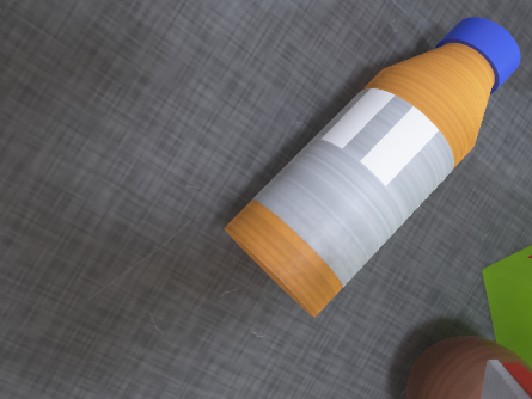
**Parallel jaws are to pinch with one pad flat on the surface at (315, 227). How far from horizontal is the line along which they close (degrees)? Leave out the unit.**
64

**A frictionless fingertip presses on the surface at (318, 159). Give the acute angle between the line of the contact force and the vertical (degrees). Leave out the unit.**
67

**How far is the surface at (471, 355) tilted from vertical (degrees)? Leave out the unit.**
10

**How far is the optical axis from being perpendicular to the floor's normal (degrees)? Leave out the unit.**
67

